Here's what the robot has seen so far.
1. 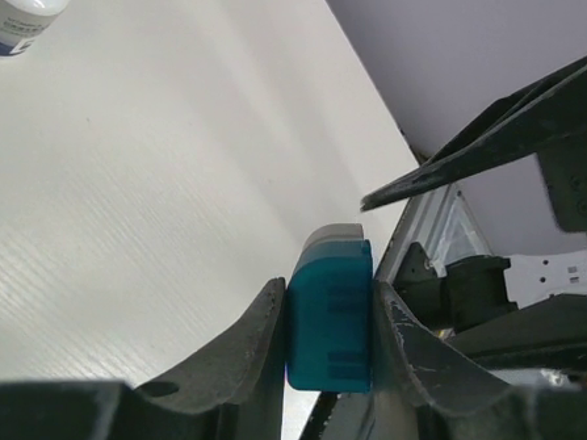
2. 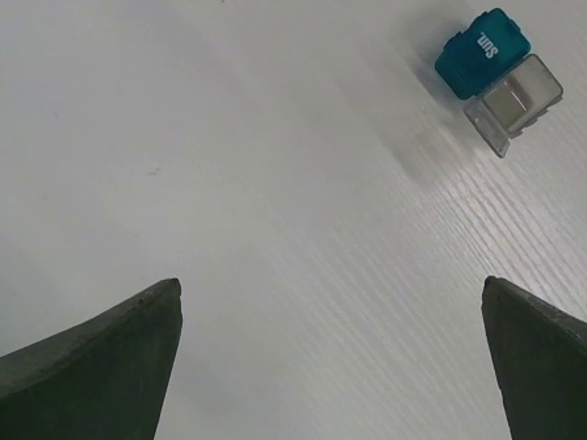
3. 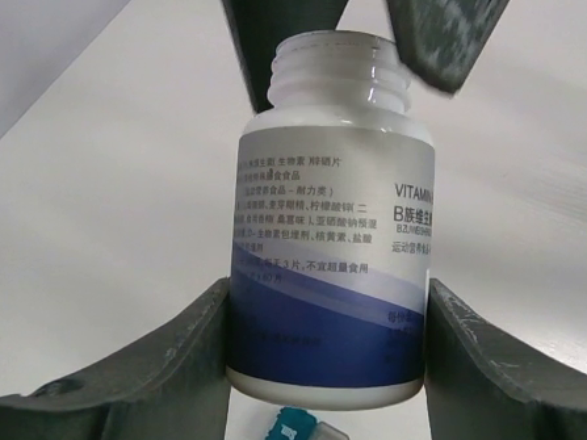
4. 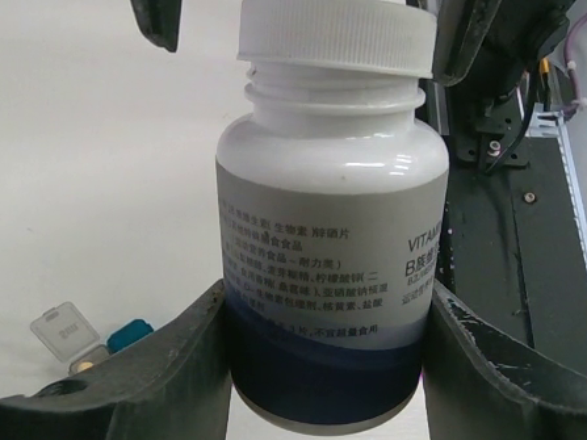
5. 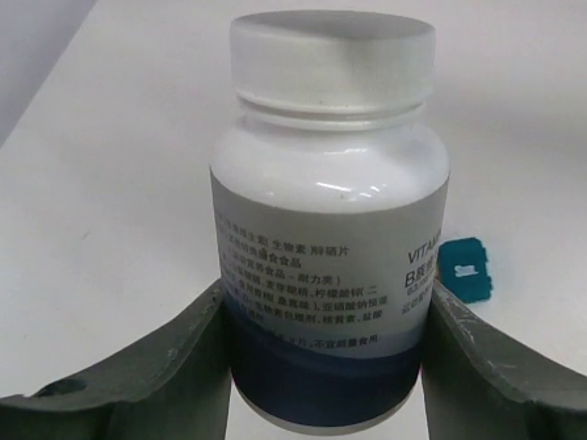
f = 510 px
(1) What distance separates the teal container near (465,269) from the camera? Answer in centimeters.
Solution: 30.8 centimetres.
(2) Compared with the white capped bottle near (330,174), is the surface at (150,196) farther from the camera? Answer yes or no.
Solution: Yes
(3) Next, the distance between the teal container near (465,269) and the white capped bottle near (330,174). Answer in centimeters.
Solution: Best guess: 24.5 centimetres.
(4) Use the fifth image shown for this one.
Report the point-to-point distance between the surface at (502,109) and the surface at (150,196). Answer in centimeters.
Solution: About 29.9 centimetres.
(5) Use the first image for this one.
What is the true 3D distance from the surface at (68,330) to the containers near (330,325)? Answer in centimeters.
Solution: That's roughly 25.7 centimetres.
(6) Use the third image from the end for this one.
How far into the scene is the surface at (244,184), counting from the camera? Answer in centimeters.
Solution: Approximately 12.4 centimetres.
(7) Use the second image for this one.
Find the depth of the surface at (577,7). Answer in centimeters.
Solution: That's 27.3 centimetres.
